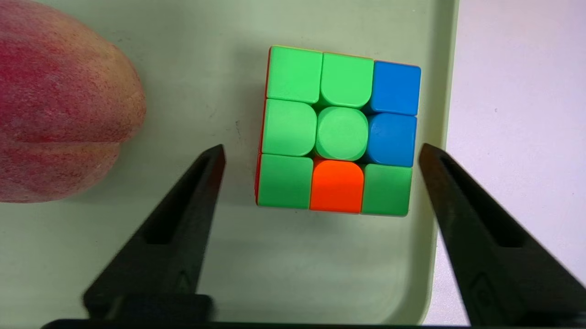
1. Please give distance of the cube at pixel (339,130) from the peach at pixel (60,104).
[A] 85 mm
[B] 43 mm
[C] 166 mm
[A]
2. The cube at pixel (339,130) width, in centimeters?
1.8 cm.
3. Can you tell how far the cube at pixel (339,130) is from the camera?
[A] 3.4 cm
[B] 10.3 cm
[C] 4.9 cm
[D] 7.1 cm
[B]
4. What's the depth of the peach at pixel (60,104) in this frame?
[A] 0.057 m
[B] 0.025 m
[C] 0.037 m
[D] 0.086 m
[D]
